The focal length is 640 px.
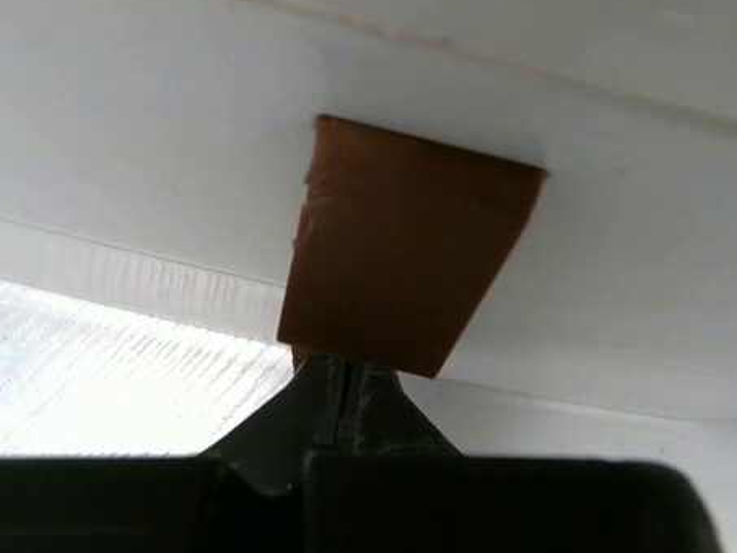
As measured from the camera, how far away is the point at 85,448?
0.17 metres

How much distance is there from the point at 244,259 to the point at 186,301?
41 mm

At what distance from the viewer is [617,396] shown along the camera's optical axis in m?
0.17

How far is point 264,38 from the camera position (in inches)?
2.58

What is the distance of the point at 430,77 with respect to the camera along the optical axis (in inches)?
2.59

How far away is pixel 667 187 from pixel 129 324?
5.81 inches

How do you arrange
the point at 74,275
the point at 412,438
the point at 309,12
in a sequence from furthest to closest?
the point at 74,275 > the point at 412,438 > the point at 309,12

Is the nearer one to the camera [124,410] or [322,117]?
[322,117]

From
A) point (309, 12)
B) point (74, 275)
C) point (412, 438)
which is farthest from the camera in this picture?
point (74, 275)

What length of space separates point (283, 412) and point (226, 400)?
0.282ft

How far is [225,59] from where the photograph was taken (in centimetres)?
7.0

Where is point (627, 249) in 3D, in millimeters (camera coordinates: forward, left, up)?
(92, -38, 4)

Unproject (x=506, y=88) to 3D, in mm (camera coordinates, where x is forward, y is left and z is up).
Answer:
(65, -14, 19)

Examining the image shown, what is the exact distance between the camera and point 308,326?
95 mm

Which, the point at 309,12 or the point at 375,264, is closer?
the point at 309,12

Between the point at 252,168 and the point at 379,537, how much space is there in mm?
69

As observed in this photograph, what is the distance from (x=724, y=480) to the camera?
190mm

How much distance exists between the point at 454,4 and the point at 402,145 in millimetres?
21

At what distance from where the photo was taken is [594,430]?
0.618 feet

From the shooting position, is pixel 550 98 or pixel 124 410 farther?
pixel 124 410

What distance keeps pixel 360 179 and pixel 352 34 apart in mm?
20

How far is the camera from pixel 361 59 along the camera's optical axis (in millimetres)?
66

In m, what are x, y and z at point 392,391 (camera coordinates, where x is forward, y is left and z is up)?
(0.107, -0.004, -0.019)
